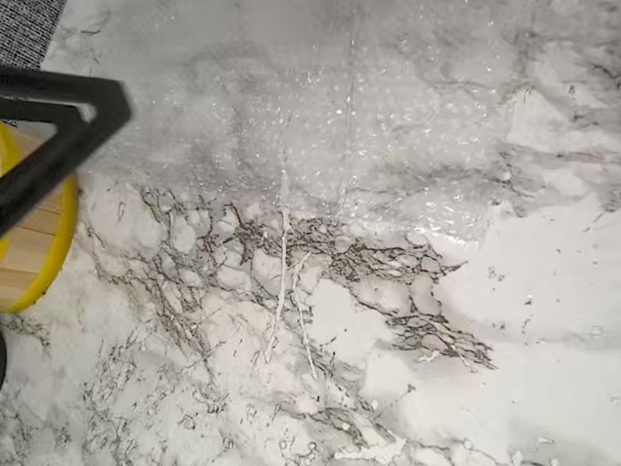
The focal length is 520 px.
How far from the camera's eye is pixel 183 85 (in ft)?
1.547

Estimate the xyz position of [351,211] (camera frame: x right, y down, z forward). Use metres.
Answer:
(0.029, -0.013, 0.353)

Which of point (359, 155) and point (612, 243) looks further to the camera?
point (359, 155)

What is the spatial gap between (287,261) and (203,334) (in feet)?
0.283

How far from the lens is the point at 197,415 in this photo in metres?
0.384

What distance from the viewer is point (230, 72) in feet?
1.457

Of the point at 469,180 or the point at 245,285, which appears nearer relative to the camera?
the point at 469,180

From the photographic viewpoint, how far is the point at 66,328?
481 millimetres

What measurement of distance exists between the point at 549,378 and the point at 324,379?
0.138 meters

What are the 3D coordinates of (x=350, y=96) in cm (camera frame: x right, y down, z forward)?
(3.1, -9.1, 37.5)

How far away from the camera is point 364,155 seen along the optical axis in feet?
1.171

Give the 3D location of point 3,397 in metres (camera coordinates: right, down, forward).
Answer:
(-0.279, 0.142, 0.505)

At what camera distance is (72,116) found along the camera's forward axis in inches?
8.42

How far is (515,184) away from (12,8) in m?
0.559

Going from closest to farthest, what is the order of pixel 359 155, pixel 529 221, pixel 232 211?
pixel 529 221 → pixel 359 155 → pixel 232 211

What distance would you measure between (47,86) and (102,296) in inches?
11.29

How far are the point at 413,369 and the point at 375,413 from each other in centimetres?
3.5

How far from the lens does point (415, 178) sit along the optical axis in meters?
0.333

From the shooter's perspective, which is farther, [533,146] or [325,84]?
[325,84]

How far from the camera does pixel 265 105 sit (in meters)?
0.416

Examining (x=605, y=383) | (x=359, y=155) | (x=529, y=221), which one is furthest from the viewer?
(x=359, y=155)

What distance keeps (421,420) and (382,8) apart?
0.868 ft

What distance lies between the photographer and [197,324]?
40.3cm
